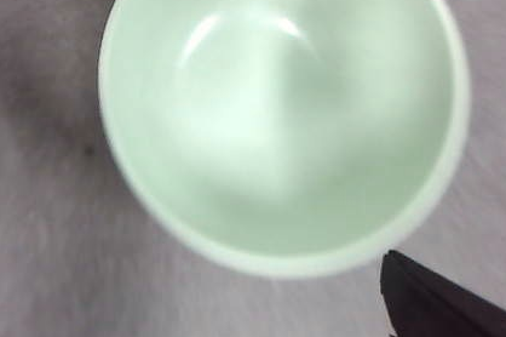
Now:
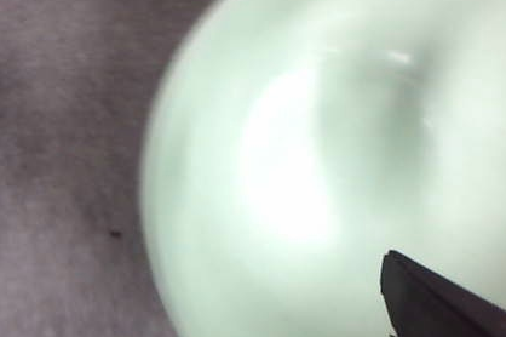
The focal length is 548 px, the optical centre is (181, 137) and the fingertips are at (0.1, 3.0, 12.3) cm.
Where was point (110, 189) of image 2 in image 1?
[83, 117]
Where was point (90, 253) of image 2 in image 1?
[70, 166]
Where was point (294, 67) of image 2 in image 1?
[216, 16]
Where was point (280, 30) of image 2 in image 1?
out of view
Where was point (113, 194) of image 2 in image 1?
[85, 121]
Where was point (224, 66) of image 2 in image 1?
[159, 9]
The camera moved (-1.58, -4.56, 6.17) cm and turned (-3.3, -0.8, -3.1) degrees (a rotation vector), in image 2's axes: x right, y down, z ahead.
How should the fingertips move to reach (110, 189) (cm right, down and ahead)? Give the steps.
In image 1: (83, 117)
Lens distortion: small
Corrected for the turn = (83, 117) rotated by (3.3, 0.8, 3.1) degrees = (93, 80)
Shift in y = 80 - 189 = -109 px
Pixels from centre = 80 - 137 = -57 px
Depth = (focal length · move down - pixels from centre · move ahead) / shift = (548 · (-4.56) - (-57) · 6.17) / (-109) = (-2498.88 - (-351.69)) / (-109) = -2147.19 / (-109) = 19.7 cm
Right of the camera = (x - centre x) · depth / focal length = (110 - 181) · 19.7 / 548 = -2.6 cm
Down from the camera = (y - centre y) · depth / focal length = (189 - 137) · 19.7 / 548 = 1.9 cm
Offset = (right, down, depth) - fingertips = (-2.6, 1.9, 19.7) - (0.1, 3.0, 12.3) = (-2.7, -1.1, 7.4) cm
Between the fingers? no
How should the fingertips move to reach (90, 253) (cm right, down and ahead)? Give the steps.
In image 1: (70, 166)
Lens distortion: small
Corrected for the turn = (70, 166) rotated by (3.3, 0.8, 3.1) degrees = (78, 129)
Shift in y = 129 - 253 = -124 px
Pixels from centre = 129 - 137 = -8 px
Depth = (focal length · move down - pixels from centre · move ahead) / shift = (548 · (-4.56) - (-8) · 6.17) / (-124) = (-2498.88 - (-49.36)) / (-124) = -2449.52 / (-124) = 19.8 cm
Right of the camera = (x - centre x) · depth / focal length = (90 - 181) · 19.8 / 548 = -3.3 cm
Down from the camera = (y - centre y) · depth / focal length = (253 - 137) · 19.8 / 548 = 4.2 cm
Offset = (right, down, depth) - fingertips = (-3.3, 4.2, 19.8) - (0.1, 3.0, 12.3) = (-3.4, 1.2, 7.5) cm
Between the fingers? no
